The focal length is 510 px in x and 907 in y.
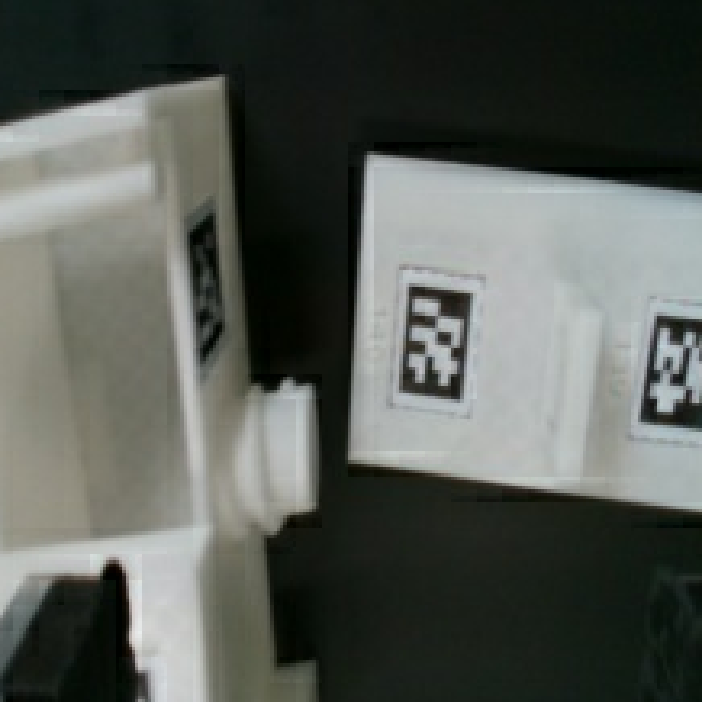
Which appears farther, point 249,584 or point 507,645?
point 507,645

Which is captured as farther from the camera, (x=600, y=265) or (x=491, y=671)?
(x=491, y=671)

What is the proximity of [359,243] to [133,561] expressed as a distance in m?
0.084

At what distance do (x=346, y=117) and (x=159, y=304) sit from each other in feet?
0.233

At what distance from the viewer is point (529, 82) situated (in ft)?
0.505

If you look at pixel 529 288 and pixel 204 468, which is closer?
pixel 204 468

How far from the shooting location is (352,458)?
16.5 centimetres

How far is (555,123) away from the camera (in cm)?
15.6

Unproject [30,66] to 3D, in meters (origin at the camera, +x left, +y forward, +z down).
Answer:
(0.100, 0.158, -0.050)

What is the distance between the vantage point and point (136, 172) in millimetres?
110

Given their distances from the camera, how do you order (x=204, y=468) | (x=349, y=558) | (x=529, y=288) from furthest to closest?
(x=349, y=558)
(x=529, y=288)
(x=204, y=468)

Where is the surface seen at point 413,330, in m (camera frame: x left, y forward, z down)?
(-0.019, 0.157, -0.004)

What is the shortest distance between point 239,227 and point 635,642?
163 mm

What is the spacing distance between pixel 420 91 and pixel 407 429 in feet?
0.195

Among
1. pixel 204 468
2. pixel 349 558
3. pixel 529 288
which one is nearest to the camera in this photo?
pixel 204 468

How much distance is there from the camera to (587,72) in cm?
15.3

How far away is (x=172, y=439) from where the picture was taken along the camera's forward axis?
7.01 inches

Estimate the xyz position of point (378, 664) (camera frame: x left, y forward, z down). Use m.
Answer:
(-0.010, 0.192, 0.066)

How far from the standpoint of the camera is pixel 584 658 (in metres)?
0.188

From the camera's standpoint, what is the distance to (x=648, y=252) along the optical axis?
149mm

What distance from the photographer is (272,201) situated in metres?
0.163

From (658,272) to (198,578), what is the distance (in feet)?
0.450
